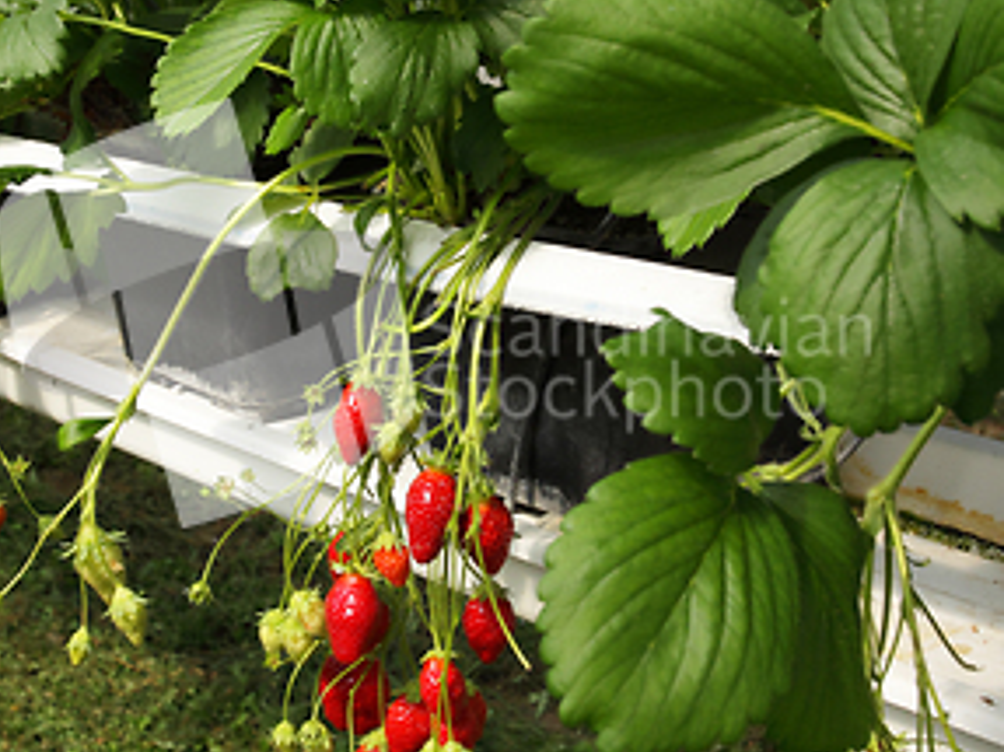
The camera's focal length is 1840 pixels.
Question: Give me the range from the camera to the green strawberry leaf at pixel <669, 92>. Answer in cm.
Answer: Approx. 54.6cm.

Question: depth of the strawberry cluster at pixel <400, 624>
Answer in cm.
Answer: Approx. 72.1cm.

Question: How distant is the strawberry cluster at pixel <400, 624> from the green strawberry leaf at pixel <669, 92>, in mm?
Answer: Approx. 270mm.

